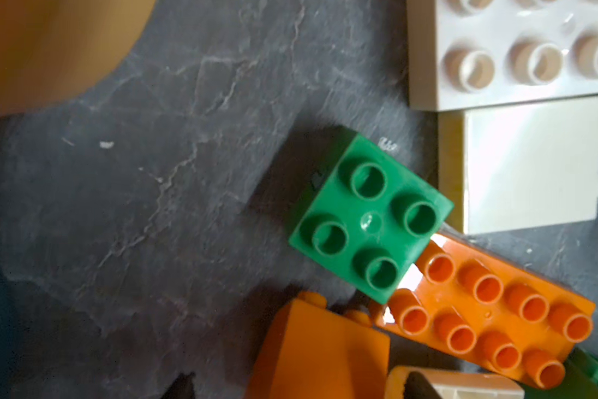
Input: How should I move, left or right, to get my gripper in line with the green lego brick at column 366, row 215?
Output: Right.
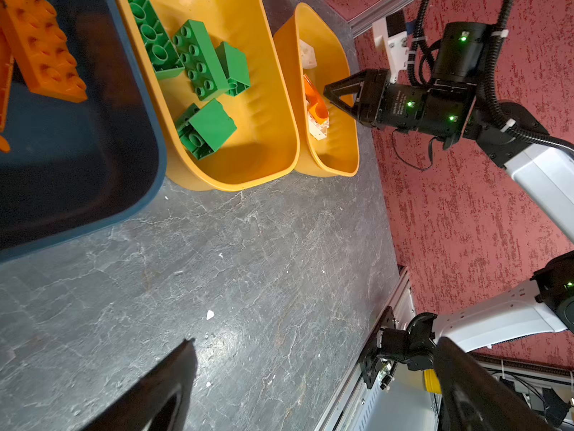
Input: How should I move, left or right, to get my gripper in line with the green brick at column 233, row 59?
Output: Left.
